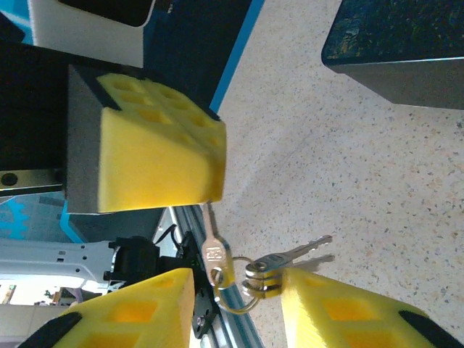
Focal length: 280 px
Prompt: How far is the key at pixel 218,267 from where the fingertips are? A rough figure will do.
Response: The key at pixel 218,267 is 1 centimeter away.

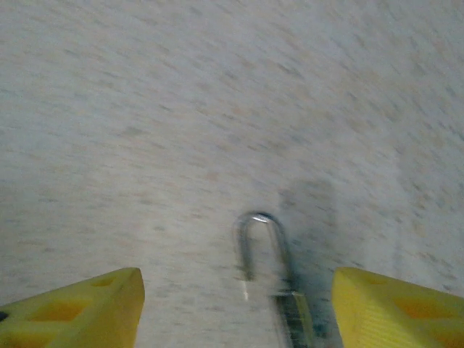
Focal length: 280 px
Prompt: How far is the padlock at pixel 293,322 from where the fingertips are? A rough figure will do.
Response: The padlock at pixel 293,322 is 6 centimeters away.

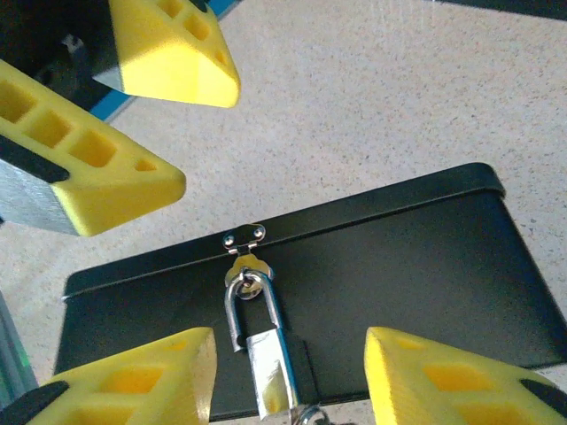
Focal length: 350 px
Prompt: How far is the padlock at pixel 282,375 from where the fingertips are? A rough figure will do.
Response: The padlock at pixel 282,375 is 4 centimeters away.

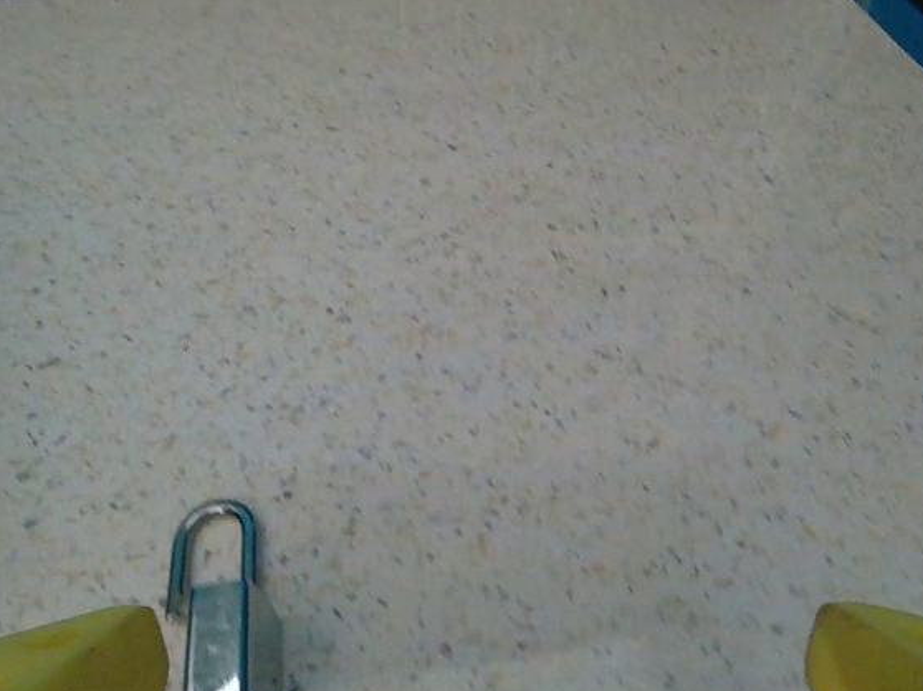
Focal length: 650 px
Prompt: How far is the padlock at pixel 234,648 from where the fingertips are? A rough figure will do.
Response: The padlock at pixel 234,648 is 7 centimeters away.

